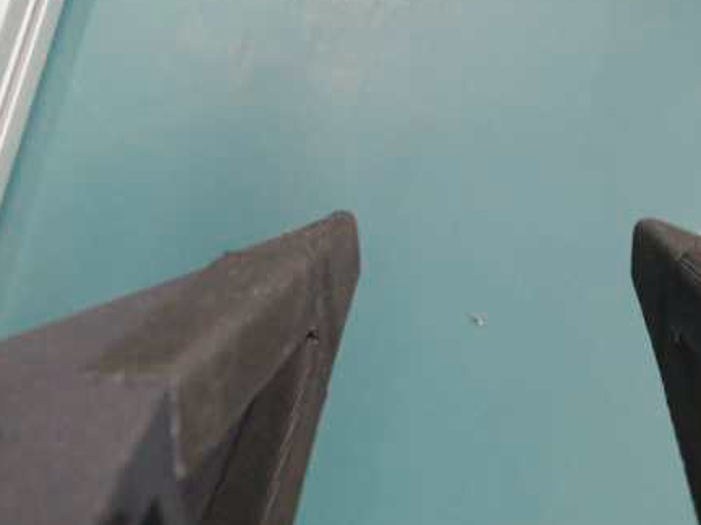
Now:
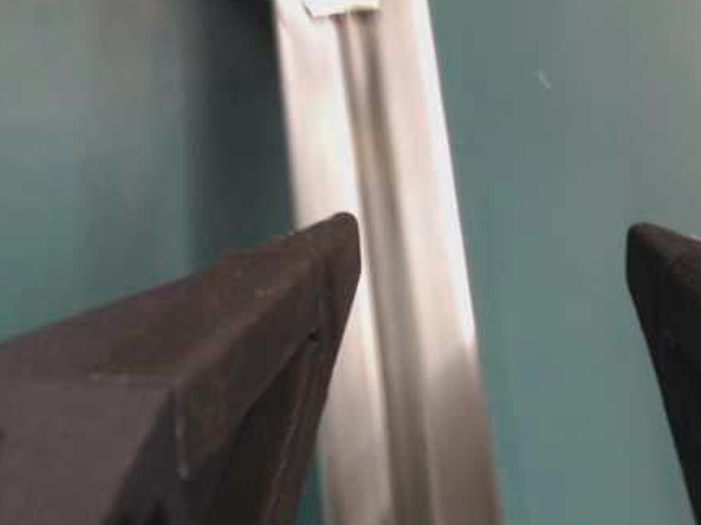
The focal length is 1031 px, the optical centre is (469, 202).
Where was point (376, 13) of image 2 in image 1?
out of view
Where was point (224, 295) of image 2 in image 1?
on the gripper
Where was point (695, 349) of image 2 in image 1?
on the gripper
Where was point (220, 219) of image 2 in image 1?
out of view
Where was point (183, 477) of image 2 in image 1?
on the gripper
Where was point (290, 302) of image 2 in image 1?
on the gripper
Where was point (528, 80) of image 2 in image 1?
out of view
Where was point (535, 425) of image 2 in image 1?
out of view
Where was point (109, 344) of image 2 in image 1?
on the gripper
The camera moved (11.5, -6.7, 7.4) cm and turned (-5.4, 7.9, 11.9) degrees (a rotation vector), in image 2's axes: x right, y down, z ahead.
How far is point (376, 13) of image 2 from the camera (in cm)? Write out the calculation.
In image 1: out of view, so can't triangulate
Depth by eye: about 19.6 cm
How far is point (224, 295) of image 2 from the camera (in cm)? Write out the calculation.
In image 1: it moves with the camera, so can't triangulate
Depth by eye: about 11.7 cm
